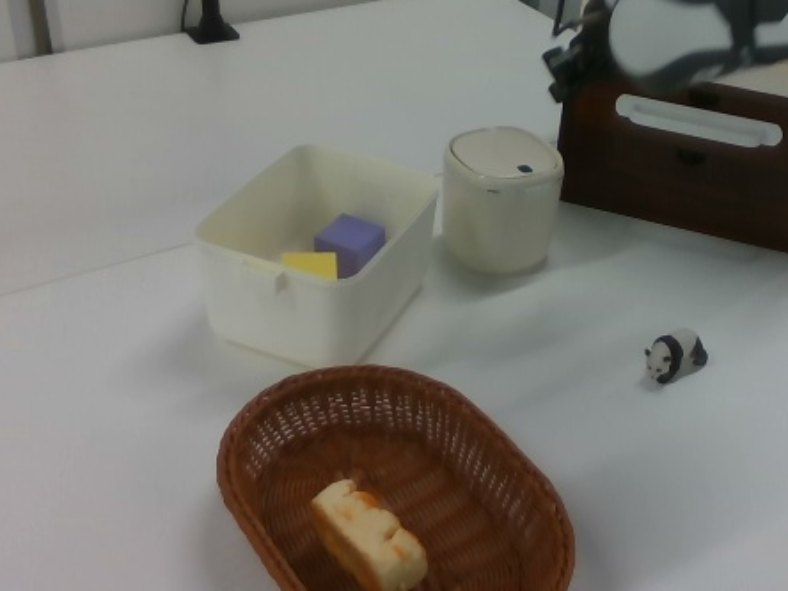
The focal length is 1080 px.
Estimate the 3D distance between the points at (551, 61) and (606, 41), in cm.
6.3
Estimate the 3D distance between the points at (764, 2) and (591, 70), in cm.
34.6
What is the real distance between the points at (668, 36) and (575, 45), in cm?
24.8
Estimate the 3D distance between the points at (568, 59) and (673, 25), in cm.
25.6
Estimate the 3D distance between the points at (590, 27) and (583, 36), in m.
0.015
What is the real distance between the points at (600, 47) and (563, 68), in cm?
4.6
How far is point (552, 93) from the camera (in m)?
1.169
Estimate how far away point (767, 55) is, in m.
0.785
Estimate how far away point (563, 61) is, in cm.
107.8
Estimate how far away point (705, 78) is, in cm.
89.0
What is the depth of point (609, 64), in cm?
111.9
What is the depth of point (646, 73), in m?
0.869
